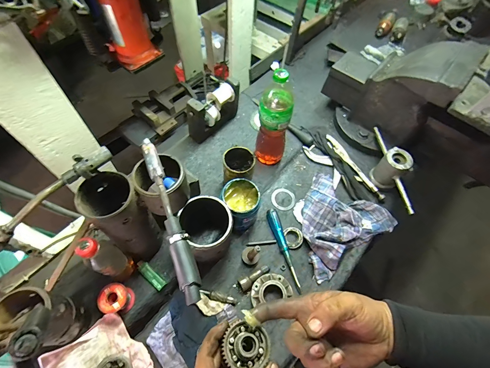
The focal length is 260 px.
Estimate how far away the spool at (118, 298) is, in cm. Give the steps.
Edges: (96, 299), (135, 298)
Real size ≈ 7.8 cm
Apparent size = √((135 - 96)² + (299 - 298)²) = 39 px
Depth = focal length · real size / apparent size = 260 · 7.8 / 39 = 52.0 cm
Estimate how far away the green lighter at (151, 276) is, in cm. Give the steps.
Edges: (138, 262), (163, 287)
Real size ≈ 7.9 cm
Apparent size = √((163 - 138)² + (287 - 262)²) = 35 px
Depth = focal length · real size / apparent size = 260 · 7.9 / 35 = 58.7 cm
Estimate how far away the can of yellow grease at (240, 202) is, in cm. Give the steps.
Edges: (240, 178), (240, 233)
Real size ≈ 13.1 cm
Apparent size = 233 - 178 = 55 px
Depth = focal length · real size / apparent size = 260 · 13.1 / 55 = 61.9 cm
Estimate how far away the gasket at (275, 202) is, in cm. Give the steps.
Edges: (270, 199), (295, 199)
Real size ≈ 6.7 cm
Apparent size = 295 - 270 = 25 px
Depth = focal length · real size / apparent size = 260 · 6.7 / 25 = 69.7 cm
